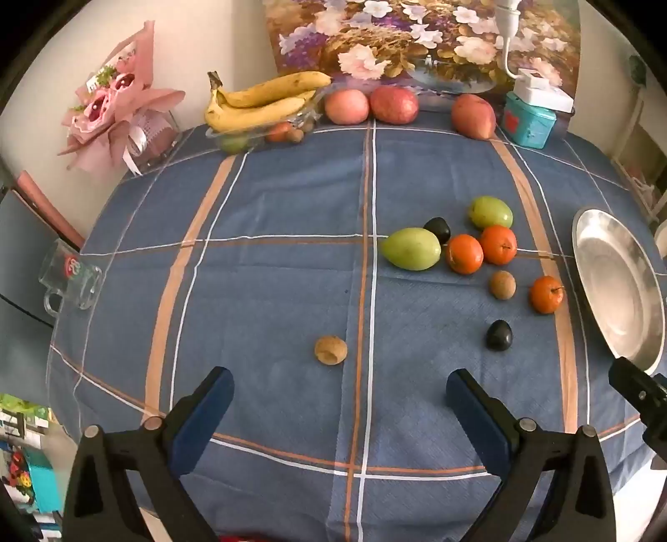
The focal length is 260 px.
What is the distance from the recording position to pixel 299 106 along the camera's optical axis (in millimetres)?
307

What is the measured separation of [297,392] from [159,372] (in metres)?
0.162

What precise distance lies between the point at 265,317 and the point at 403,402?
0.142 metres

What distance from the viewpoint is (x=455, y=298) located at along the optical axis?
0.706 ft

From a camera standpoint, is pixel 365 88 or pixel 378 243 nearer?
pixel 378 243

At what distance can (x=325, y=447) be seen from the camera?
0.574ft

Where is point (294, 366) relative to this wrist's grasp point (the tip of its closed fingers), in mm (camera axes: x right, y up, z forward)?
(-36, -28, 78)

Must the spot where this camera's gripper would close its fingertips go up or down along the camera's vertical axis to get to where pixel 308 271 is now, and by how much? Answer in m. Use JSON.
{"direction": "up", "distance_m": 0.055}

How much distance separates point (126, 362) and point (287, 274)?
0.774 feet

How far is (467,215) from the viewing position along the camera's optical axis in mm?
251

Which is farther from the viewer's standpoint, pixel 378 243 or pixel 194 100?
pixel 194 100

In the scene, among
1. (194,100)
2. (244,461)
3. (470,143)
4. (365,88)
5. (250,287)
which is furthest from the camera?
(194,100)

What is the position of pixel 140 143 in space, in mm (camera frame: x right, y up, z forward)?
(-381, 289, 321)

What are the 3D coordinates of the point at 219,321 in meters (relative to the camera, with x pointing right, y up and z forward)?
(-0.117, -0.029, 0.236)

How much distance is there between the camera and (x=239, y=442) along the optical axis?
182 millimetres

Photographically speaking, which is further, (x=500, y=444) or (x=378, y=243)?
(x=378, y=243)

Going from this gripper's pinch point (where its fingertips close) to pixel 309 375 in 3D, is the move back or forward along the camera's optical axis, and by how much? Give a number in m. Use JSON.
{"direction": "forward", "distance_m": 0.073}

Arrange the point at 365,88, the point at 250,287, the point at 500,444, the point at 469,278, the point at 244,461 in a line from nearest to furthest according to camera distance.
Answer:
the point at 500,444 → the point at 244,461 → the point at 469,278 → the point at 250,287 → the point at 365,88

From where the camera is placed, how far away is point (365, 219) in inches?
10.39

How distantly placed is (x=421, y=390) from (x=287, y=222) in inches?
8.59

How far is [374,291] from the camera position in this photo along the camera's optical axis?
229 mm

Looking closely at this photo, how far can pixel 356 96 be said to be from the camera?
31.6cm

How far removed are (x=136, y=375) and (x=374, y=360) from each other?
0.886 ft

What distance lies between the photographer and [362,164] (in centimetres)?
30.3

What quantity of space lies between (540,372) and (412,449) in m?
0.137

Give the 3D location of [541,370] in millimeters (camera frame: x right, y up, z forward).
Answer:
(188, -72, 172)

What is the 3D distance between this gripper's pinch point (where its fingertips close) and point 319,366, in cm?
8.1
